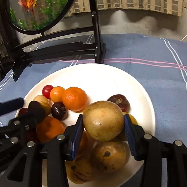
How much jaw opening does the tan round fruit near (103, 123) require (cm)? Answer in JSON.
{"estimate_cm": 4.3}

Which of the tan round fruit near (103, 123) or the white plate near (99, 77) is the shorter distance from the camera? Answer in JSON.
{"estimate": "tan round fruit"}

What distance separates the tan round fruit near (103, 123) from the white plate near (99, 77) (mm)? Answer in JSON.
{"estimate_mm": 138}

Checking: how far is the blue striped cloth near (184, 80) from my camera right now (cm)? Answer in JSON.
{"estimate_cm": 19.5}

